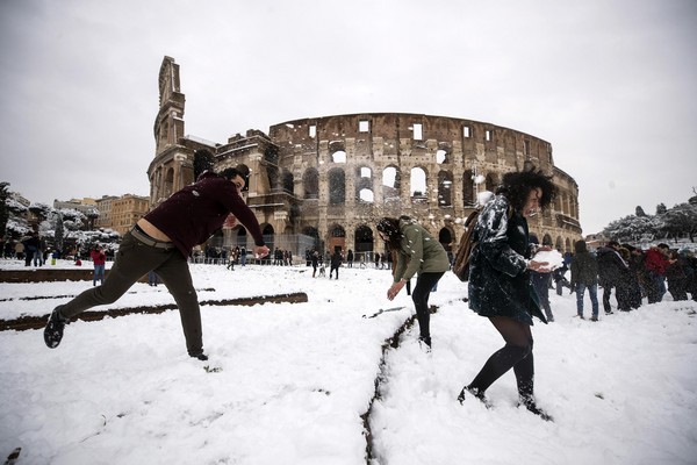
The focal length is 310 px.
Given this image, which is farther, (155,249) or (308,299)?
(308,299)

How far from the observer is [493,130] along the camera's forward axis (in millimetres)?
28000

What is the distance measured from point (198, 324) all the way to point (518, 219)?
2.63 meters

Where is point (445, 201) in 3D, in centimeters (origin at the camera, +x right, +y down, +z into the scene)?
(913, -290, 2936)

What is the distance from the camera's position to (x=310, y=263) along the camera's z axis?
2003cm

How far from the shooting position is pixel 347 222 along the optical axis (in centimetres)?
2473

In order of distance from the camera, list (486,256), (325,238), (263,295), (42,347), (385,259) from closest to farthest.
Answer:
(486,256) < (42,347) < (263,295) < (385,259) < (325,238)

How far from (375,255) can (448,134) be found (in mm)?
13654

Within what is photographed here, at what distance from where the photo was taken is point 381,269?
18938 millimetres

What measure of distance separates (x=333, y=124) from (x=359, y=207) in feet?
24.5

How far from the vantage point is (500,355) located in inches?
87.0

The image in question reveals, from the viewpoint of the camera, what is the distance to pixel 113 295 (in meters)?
2.29

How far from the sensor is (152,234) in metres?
2.27

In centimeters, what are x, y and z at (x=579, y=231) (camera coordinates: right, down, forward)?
(2624, -7, 3550)

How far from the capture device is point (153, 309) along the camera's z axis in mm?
4383

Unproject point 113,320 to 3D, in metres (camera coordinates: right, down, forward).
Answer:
(-2.77, 1.03, 3.68)

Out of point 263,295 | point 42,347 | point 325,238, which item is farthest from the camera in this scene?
point 325,238

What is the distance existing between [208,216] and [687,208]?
53.8 meters

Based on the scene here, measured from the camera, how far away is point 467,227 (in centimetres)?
257

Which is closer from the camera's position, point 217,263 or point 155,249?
point 155,249

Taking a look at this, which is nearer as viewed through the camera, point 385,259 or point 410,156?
point 385,259

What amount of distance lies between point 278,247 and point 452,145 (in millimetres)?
16768

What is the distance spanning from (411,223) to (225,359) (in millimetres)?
2359
